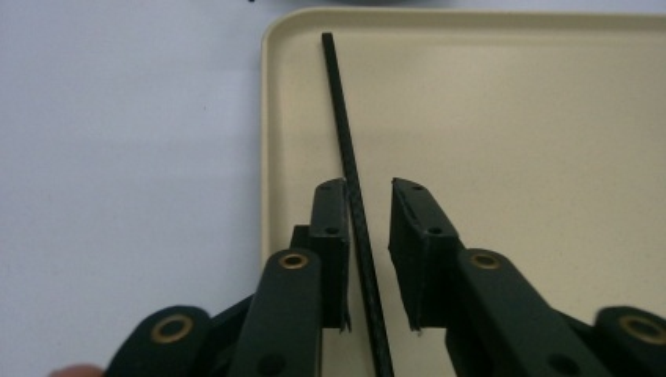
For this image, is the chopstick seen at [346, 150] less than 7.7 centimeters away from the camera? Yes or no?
no
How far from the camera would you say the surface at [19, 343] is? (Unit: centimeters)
about 9.9 centimeters
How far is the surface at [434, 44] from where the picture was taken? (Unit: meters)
about 0.199 meters
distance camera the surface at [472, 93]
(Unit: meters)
about 0.177 meters
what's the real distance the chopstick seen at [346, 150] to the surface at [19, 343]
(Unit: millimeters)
about 124 millimeters
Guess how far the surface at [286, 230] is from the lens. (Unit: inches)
about 4.9 inches
